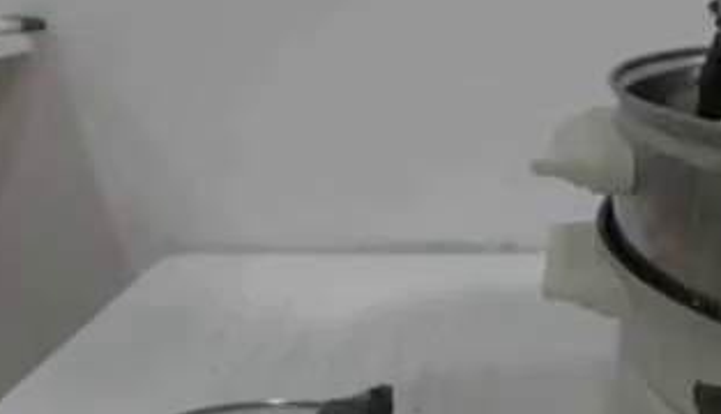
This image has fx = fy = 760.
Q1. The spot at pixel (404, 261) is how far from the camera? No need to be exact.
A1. 28 in.

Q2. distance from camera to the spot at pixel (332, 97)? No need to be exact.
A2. 29 in.

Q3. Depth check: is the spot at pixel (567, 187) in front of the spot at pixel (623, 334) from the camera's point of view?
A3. No.

